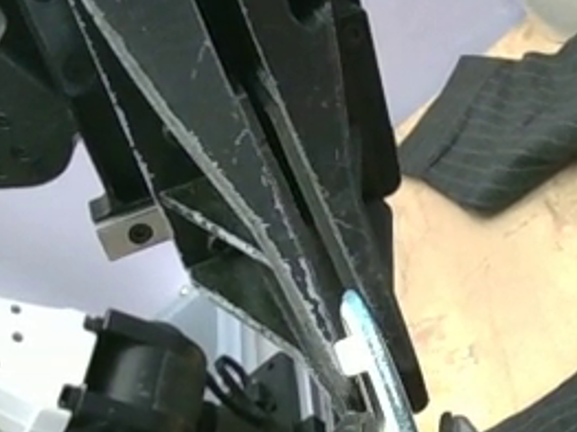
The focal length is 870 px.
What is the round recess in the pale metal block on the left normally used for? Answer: It looks like the head of a screw, which is normally used to fasten parts together.
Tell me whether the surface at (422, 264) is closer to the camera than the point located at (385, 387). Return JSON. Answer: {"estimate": false}
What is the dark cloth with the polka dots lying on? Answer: It's striped, not polka-dotted, and lies on a pale wooden surface.
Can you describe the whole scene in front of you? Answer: Black, scuffed mechanical parts fill much of the view, with a shiny pale-blue strip and a small white piece near their lower end. To the right, dark striped cloth lies on a light wooden surface. Pale lavender and white surfaces show in the background on the left.
